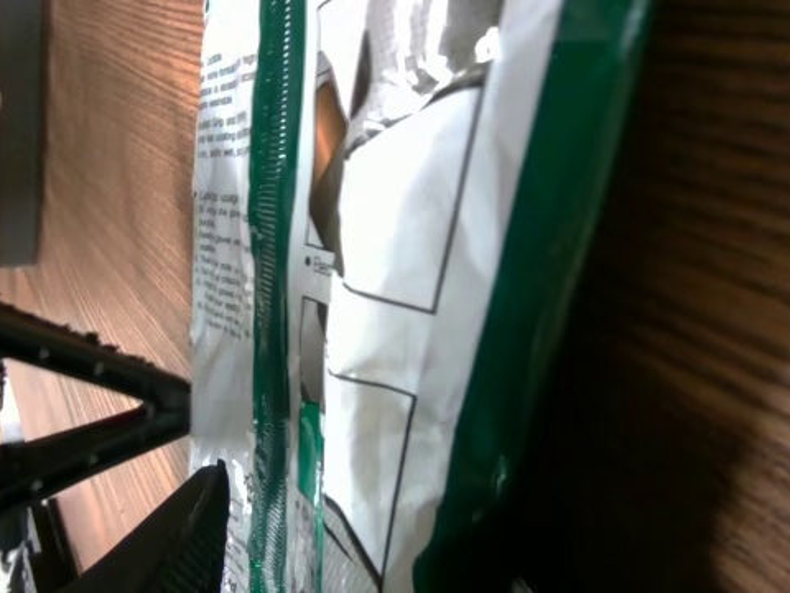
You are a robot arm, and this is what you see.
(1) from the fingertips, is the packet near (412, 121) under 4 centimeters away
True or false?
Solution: false
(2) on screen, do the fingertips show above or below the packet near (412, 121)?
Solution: below
